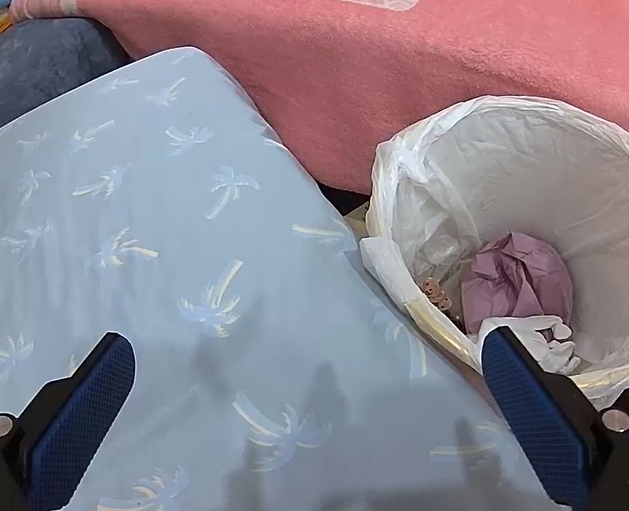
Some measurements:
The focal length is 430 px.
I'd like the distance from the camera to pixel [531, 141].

33.6 centimetres

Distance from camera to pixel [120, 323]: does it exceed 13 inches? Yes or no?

no

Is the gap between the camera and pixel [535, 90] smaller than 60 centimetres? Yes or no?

yes

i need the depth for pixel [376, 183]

27.5 centimetres

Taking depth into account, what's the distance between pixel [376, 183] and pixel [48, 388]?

23.3 centimetres

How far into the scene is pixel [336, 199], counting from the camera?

57.3 centimetres

